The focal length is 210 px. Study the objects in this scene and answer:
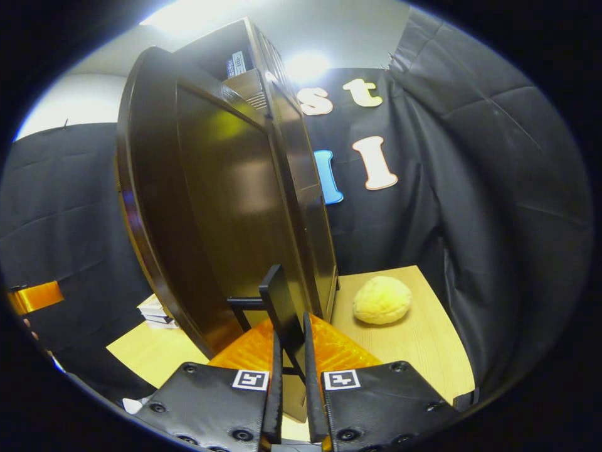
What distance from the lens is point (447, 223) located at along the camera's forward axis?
790 millimetres

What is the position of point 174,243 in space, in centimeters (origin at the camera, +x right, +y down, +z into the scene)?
(-7.2, 1.1, 9.8)

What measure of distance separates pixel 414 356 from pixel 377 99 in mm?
1365

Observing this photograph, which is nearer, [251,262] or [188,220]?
[188,220]

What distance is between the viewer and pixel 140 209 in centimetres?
7.8

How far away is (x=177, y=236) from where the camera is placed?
101 mm

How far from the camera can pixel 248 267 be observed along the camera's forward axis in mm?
166

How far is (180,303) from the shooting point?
9.3cm

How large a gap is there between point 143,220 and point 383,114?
1.213 metres

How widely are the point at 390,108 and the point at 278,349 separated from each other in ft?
4.277

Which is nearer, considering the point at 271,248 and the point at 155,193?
the point at 155,193

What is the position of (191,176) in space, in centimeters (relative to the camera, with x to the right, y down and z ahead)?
(-7.2, -3.8, 11.6)

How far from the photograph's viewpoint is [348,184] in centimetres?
87.4

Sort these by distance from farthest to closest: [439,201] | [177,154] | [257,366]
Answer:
[439,201], [177,154], [257,366]

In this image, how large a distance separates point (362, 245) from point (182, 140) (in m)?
0.868

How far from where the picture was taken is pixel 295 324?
12.2cm

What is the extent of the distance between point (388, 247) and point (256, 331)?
0.894 meters

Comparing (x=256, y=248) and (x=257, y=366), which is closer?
(x=257, y=366)

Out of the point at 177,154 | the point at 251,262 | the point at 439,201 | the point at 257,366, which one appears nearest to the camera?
the point at 257,366

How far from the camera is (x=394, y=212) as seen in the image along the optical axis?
0.881 meters

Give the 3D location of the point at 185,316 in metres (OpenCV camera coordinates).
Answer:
(-0.068, 0.061, 0.095)

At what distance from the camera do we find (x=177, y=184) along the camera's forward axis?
0.104 metres

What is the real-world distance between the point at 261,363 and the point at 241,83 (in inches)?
17.83
